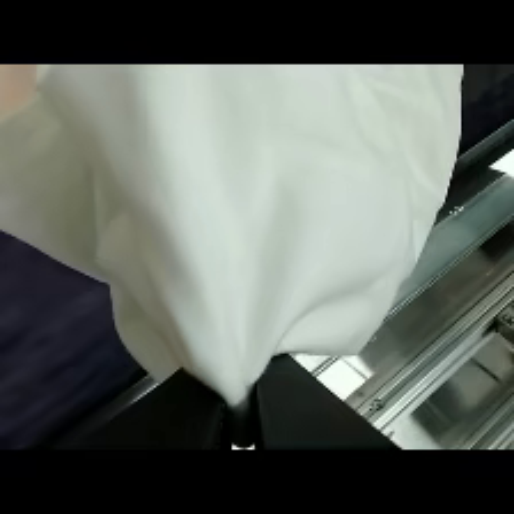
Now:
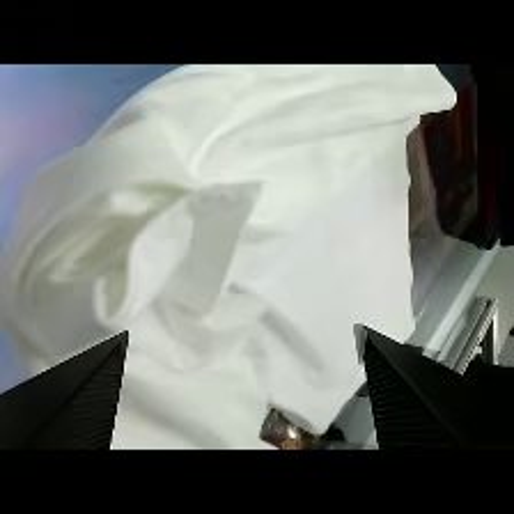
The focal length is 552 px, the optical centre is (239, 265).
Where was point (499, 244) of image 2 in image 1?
out of view
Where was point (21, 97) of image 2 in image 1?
out of view
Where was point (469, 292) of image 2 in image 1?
out of view
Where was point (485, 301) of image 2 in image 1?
out of view
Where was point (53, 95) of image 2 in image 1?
out of view
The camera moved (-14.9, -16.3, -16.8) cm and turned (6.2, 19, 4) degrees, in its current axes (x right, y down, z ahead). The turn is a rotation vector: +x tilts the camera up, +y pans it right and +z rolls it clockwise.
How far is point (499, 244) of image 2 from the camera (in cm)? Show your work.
Match in image 1: out of view, so can't triangulate
Depth by eye ~ 85.7 cm
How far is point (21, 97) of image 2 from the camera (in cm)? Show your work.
Match in image 1: out of view, so can't triangulate
Depth by eye ~ 21.8 cm
